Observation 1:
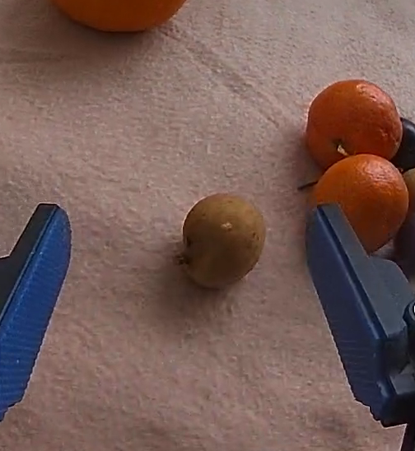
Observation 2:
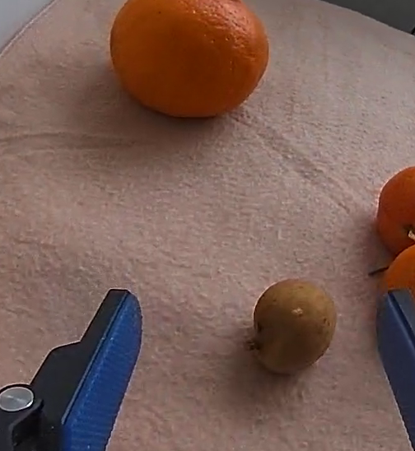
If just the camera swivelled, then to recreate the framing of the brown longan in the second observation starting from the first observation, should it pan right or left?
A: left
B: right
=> A
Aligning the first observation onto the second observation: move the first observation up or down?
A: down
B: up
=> A
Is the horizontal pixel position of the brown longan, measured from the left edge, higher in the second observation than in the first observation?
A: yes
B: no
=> A
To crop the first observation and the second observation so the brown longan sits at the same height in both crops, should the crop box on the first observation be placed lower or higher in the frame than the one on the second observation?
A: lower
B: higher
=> B
